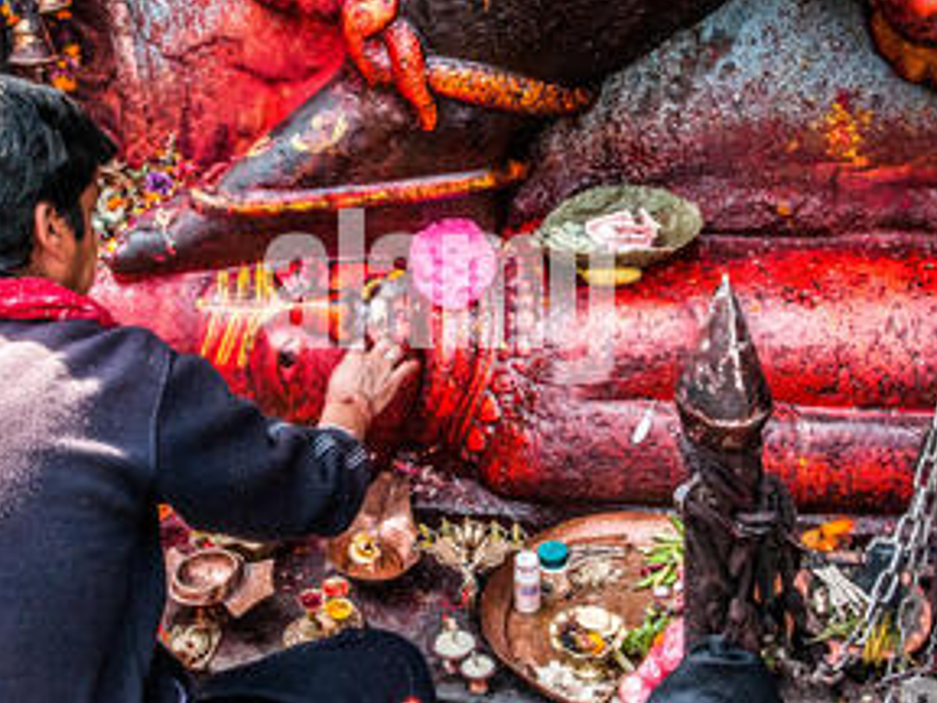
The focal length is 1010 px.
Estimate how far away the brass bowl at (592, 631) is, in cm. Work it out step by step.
Edge pixels: (549, 634), (625, 634)
Real span ≈ 24.4 cm
Apparent span = 625 - 549 = 76 px
Distance = focal length * real span / apparent span = 1010 * 24.4 / 76 = 324.3 cm
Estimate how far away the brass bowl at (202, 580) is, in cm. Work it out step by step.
Edge pixels: (169, 575), (242, 575)
Real span ≈ 25.0 cm
Apparent span = 242 - 169 = 73 px
Distance = focal length * real span / apparent span = 1010 * 25.0 / 73 = 345.9 cm
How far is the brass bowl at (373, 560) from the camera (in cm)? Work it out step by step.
Edge pixels: (326, 551), (419, 562)
Real span ≈ 32.6 cm
Apparent span = sqrt((419 - 326)^2 + (562 - 551)^2) = 94 px
Distance = focal length * real span / apparent span = 1010 * 32.6 / 94 = 350.3 cm
